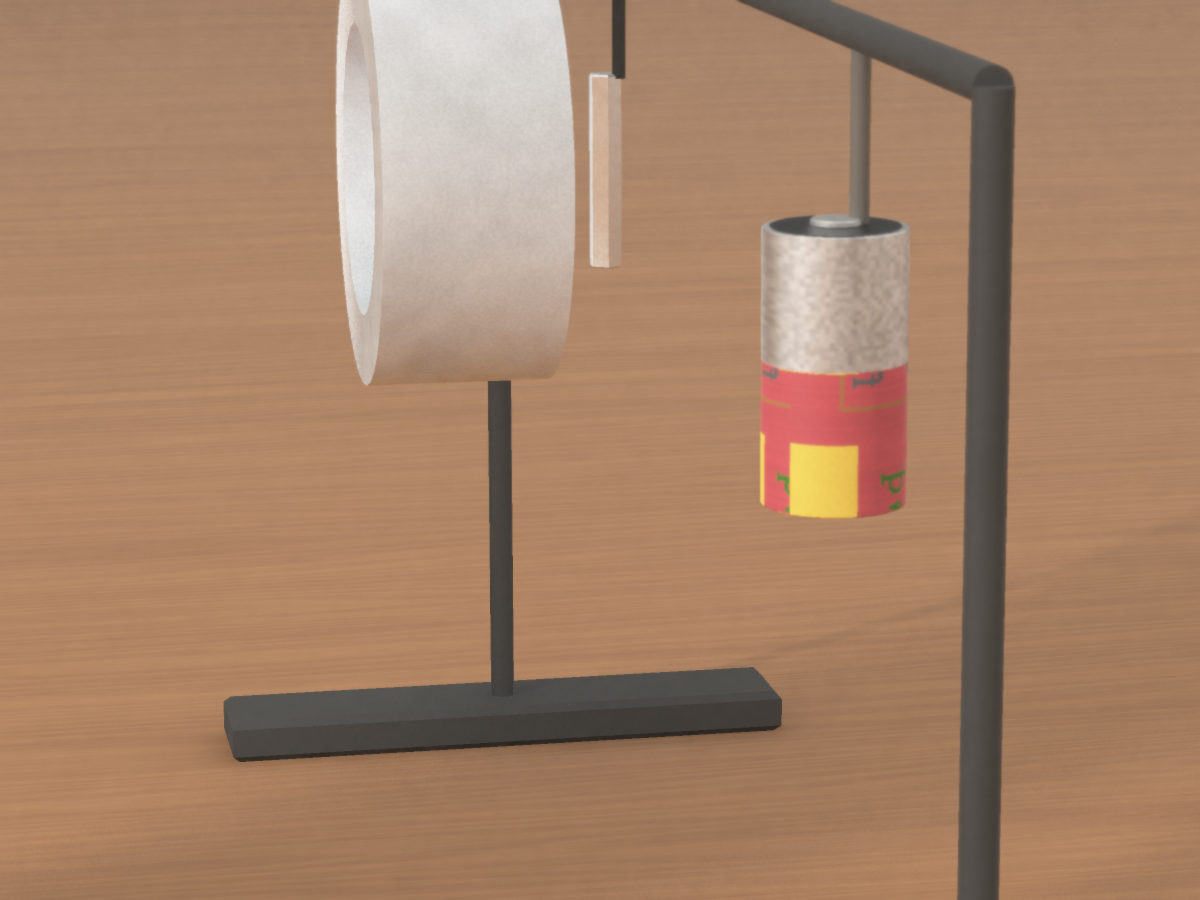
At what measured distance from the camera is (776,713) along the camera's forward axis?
107.5 centimetres

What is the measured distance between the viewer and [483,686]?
1.081 m

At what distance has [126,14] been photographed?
10.269ft

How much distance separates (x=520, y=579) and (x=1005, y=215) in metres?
0.697

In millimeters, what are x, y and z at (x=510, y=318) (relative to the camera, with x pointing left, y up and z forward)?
(23, 33, 930)

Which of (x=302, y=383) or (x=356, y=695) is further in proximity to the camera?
(x=302, y=383)

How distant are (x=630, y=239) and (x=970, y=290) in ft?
4.556

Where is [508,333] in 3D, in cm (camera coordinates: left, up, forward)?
(2.3, 3.0, 93.4)

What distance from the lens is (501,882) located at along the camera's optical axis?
94.7 cm

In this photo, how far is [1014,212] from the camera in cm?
204.0

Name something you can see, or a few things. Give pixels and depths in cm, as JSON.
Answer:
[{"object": "battery", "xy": [834, 366], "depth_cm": 63.8}]

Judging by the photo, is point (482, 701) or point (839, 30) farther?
point (482, 701)

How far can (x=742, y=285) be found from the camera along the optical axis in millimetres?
1815

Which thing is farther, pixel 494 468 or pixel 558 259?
pixel 494 468

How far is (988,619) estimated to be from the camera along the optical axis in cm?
57.8

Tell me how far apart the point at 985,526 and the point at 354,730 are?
1.638 ft

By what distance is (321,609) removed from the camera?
1.214 m

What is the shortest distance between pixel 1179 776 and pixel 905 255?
16.73 inches
